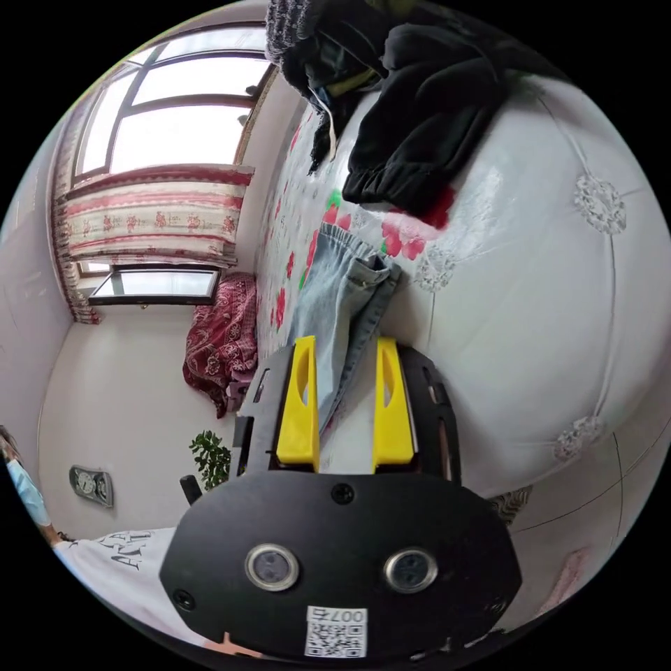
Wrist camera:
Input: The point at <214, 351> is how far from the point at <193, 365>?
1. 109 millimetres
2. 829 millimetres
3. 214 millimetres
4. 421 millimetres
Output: 3
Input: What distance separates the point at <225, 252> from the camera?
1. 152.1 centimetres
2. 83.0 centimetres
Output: 1
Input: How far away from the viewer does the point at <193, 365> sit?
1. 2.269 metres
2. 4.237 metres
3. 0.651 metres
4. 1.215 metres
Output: 4
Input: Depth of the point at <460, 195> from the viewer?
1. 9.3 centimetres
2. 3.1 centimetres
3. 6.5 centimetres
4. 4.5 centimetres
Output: 1
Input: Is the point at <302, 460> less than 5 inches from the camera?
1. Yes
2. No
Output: 1
